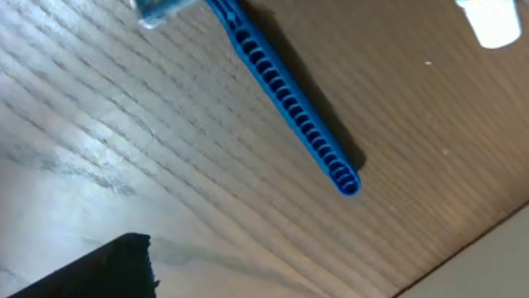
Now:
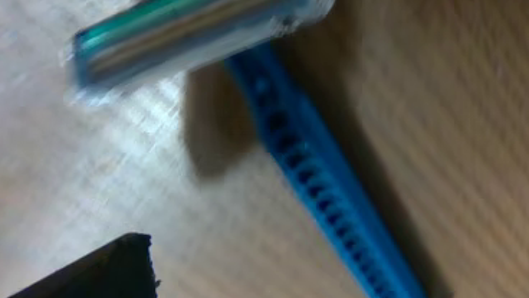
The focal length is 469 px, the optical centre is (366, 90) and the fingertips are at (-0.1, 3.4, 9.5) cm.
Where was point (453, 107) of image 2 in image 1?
[336, 22]
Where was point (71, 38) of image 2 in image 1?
out of view
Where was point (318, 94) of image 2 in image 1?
[259, 20]
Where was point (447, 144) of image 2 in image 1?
[338, 46]
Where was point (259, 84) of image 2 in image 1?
[229, 14]
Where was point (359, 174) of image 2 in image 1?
[292, 73]
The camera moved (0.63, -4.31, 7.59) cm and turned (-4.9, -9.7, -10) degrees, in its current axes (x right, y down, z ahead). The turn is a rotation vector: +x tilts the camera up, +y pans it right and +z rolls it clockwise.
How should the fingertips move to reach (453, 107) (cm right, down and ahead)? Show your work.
Match in image 1: (336, 22)
Lens distortion: small
With the camera's turn undone = (336, 22) rotated by (4.9, 9.7, 10) degrees = (432, -17)
Parallax in y = -17 - 107 = -124 px
Pixels from centre = -17 - 90 = -107 px
Depth = (focal length * move down - pixels from centre * move ahead) / parallax = (469 * (-4.31) - (-107) * 7.59) / (-124) = (-2021.39 - (-812.13)) / (-124) = -1209.26 / (-124) = 9.8 cm
Right of the camera = (x - centre x) * depth / focal length = (453 - 366) * 9.8 / 469 = 1.8 cm
Down from the camera = (y - centre y) * depth / focal length = (107 - 90) * 9.8 / 469 = 0.4 cm
Offset = (right, down, depth) - fingertips = (1.8, 0.4, 9.8) - (-0.1, 3.4, 9.5) = (1.9, -3.0, 0.3) cm
Between the fingers? no
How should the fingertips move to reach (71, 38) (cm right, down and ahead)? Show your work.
Match in image 1: out of view, so can't triangulate
Depth by eye ≈ 8.7 cm
Right of the camera = (x - centre x) * depth / focal length = (71 - 366) * 8.7 / 469 = -5.5 cm
Down from the camera = (y - centre y) * depth / focal length = (38 - 90) * 8.7 / 469 = -1.0 cm
Offset = (right, down, depth) - fingertips = (-5.5, -1.0, 8.7) - (-0.1, 3.4, 9.5) = (-5.4, -4.4, -0.8) cm
Between the fingers? no
